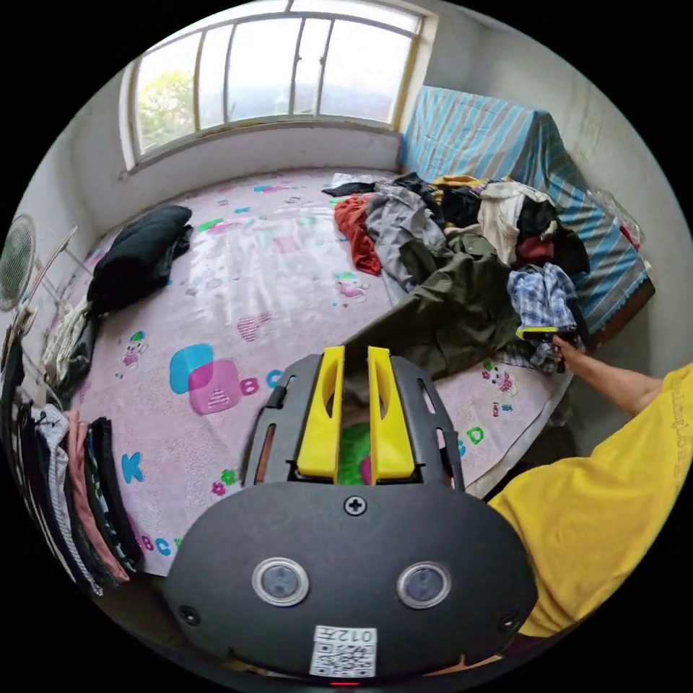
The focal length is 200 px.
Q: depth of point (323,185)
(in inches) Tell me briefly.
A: Somewhere near 45.5 in.
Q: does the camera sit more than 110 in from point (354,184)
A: no
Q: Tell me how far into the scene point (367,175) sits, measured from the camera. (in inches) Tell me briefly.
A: 56.4 in.
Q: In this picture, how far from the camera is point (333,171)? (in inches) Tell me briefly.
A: Point (333,171) sits about 55.2 in away.
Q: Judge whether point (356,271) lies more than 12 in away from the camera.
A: yes
